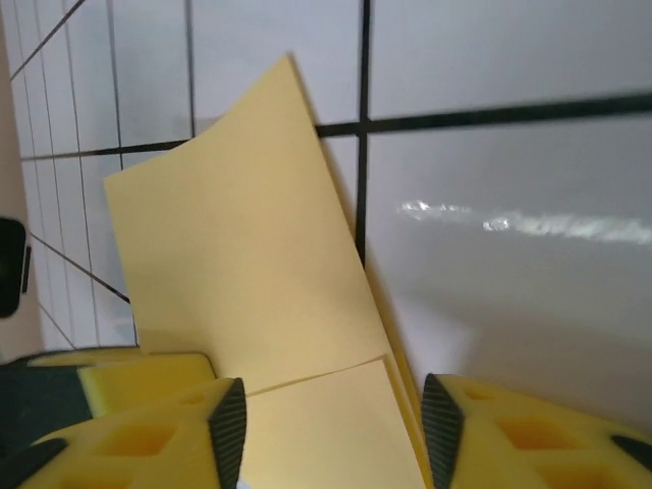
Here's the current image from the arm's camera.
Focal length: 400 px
Q: Give me the depth of point 512,223.
[A] 8.4 cm
[B] 16.5 cm
[C] 4.3 cm
[D] 32.3 cm
A: [A] 8.4 cm
Q: Nearer to camera: point 388,93, or point 574,349?
[A] point 388,93
[B] point 574,349
A: [B] point 574,349
Q: How far back from the lens is point 385,121?
[A] 5.2 cm
[B] 10.4 cm
A: [B] 10.4 cm
